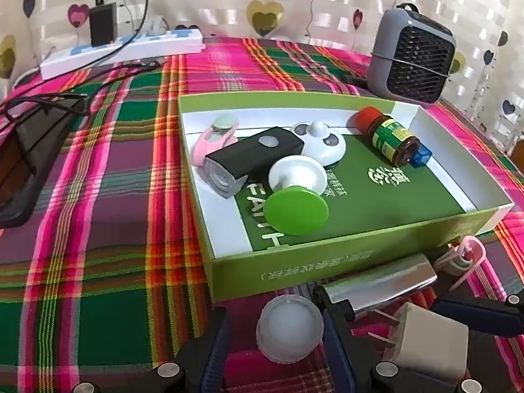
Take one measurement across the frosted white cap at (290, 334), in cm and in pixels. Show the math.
Real size: about 2.9 cm
Opposite edges: (290, 294), (290, 364)
Size in pixels = 364 - 294 = 70 px
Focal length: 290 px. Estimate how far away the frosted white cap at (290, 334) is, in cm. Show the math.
Depth = focal length * real size / size in pixels = 290 * 2.9 / 70 = 12.0 cm
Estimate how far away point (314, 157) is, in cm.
19.6
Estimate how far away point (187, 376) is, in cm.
7.6
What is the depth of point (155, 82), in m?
0.268
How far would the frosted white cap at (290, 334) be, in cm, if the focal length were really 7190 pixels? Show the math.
Depth = focal length * real size / size in pixels = 7190 * 2.9 / 70 = 297.9 cm
